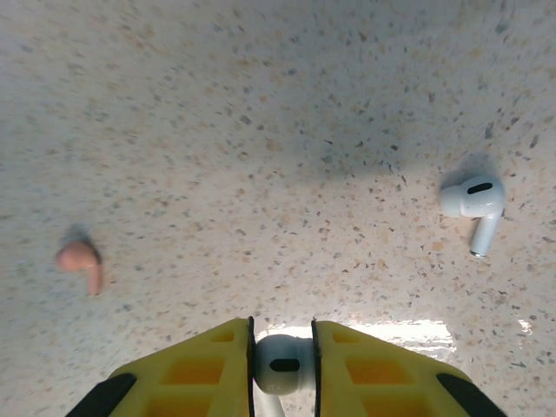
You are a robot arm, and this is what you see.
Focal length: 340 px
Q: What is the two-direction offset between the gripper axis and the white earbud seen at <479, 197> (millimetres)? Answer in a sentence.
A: In gripper coordinates, pointing the fingers straight at the white earbud seen at <479, 197> calls for a shift of 71 mm to the right and 23 mm up.
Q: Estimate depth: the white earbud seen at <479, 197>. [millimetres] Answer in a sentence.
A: The z-distance from the camera to the white earbud seen at <479, 197> is 122 mm.
